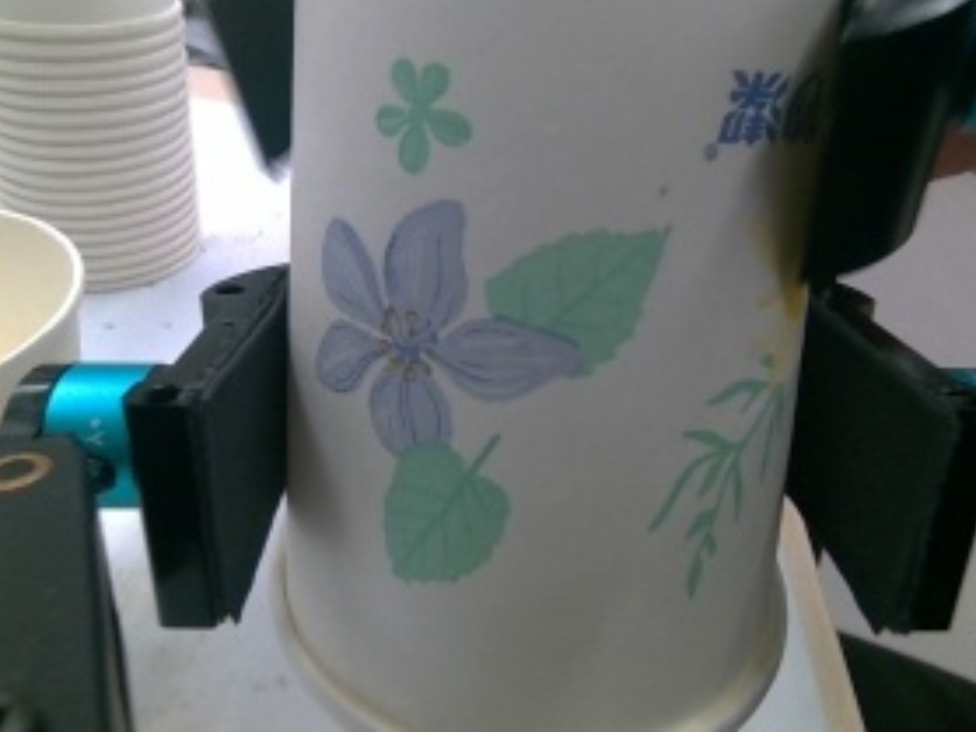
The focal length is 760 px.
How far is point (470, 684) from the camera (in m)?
0.076
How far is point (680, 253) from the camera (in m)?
0.063
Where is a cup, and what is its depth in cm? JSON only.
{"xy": [540, 243], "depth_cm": 6.3}
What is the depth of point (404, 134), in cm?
6.3
